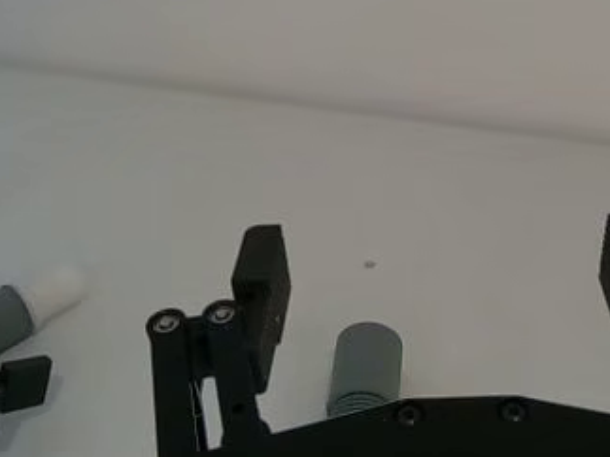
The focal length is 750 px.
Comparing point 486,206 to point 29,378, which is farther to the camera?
point 486,206

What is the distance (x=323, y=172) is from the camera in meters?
0.425

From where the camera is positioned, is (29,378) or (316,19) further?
(316,19)

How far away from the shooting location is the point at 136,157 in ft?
1.454

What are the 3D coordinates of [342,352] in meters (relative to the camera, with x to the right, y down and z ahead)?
(0.015, 0.046, 0.286)

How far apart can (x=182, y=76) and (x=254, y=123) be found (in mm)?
72

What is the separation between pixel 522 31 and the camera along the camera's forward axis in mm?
405

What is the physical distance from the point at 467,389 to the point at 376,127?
0.659 feet

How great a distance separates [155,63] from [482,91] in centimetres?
21.8

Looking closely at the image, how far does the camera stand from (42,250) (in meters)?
0.384

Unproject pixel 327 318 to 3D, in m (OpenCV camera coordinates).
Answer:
(0.011, 0.040, 0.340)

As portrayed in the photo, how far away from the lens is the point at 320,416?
30.1cm

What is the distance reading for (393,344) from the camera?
0.948 feet

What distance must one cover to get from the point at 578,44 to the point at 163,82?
0.274 m

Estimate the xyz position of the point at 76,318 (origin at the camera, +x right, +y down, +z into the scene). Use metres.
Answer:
(-0.099, 0.038, 0.349)

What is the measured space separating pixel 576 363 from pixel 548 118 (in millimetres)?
179

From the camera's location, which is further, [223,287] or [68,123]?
[68,123]

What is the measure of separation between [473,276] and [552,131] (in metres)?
0.139

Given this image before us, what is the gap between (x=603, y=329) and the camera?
0.324m

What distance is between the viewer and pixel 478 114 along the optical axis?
44.9 cm

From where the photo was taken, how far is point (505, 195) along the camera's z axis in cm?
40.0
